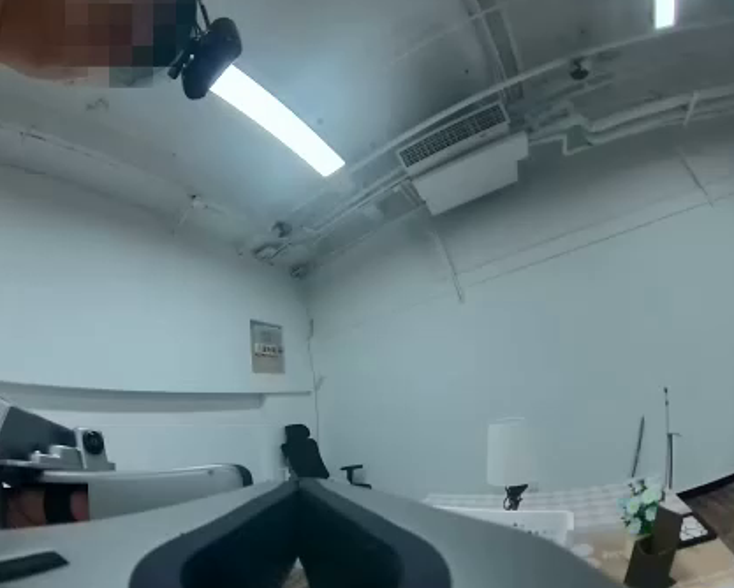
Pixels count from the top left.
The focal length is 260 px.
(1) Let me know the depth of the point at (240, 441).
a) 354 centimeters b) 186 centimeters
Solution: b
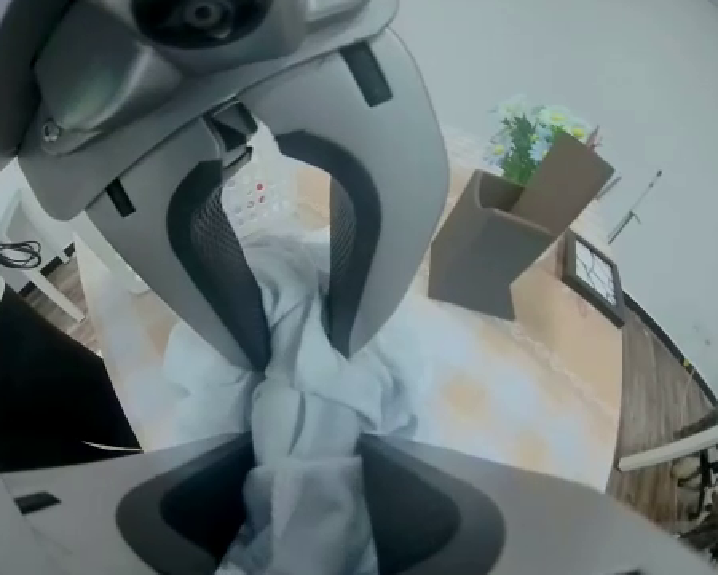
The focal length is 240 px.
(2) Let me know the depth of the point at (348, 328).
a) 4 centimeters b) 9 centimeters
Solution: b
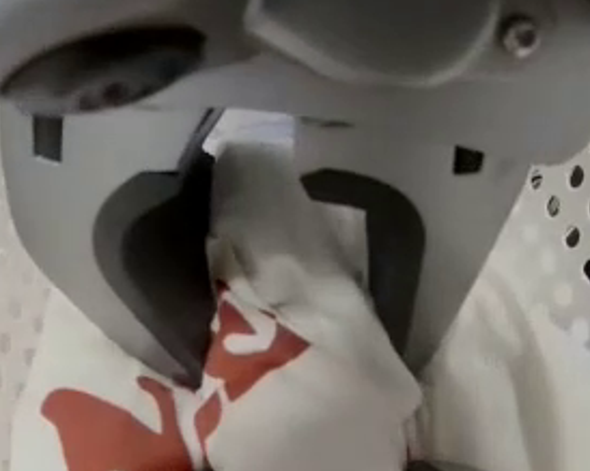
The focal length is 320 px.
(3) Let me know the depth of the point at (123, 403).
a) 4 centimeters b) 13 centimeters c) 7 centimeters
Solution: c
